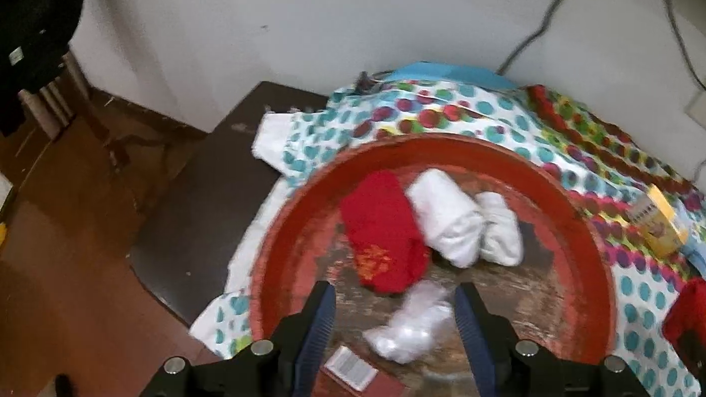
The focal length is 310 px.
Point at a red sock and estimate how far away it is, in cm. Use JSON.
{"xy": [384, 231], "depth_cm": 24.3}
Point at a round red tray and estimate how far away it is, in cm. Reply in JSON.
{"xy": [575, 221], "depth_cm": 27.7}
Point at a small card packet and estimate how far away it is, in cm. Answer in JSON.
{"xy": [364, 376], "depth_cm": 20.0}
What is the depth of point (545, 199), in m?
0.302
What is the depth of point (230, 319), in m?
0.351
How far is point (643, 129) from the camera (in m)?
0.349
